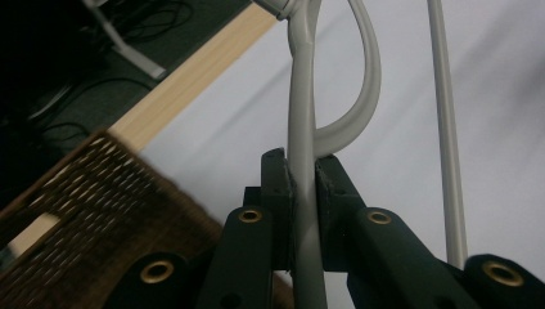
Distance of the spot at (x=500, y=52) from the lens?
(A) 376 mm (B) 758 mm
(A)
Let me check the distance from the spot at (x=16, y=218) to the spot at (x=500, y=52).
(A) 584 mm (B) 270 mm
(A)
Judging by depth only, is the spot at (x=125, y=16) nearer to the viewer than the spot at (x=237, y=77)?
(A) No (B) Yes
(A)
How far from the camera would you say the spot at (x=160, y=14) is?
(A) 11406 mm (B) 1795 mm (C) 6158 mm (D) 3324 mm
(B)
